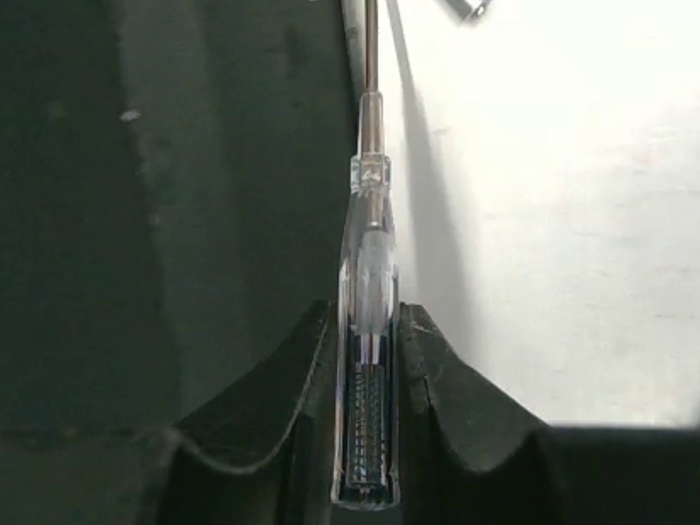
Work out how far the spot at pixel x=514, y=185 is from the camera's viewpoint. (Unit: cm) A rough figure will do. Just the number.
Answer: 17
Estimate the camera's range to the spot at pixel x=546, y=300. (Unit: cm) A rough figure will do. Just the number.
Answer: 18
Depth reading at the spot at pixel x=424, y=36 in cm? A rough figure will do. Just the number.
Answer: 17
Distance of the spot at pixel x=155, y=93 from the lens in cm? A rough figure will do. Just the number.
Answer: 19
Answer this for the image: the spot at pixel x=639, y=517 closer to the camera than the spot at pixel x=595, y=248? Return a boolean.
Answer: true
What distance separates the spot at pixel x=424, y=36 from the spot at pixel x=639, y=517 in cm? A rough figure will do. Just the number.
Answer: 15
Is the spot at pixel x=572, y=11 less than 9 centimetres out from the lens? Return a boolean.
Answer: false
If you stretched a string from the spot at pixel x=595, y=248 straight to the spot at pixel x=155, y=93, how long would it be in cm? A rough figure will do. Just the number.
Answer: 13
